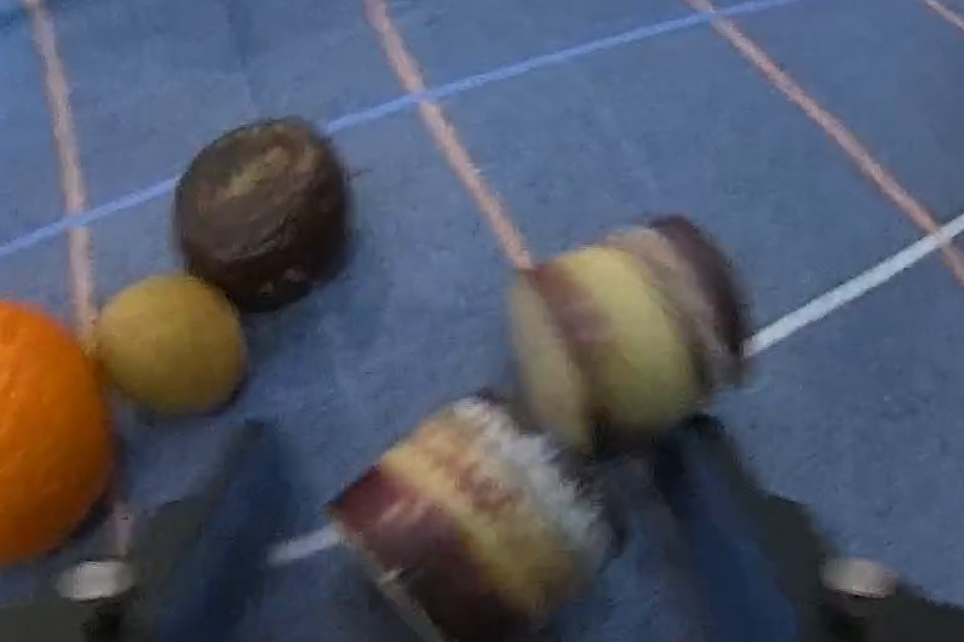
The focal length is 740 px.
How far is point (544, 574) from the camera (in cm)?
8.9
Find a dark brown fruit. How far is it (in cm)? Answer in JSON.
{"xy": [262, 212], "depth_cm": 13.2}
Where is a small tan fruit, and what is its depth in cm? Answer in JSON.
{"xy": [171, 343], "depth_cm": 11.8}
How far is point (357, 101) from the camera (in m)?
0.178
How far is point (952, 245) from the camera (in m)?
0.147
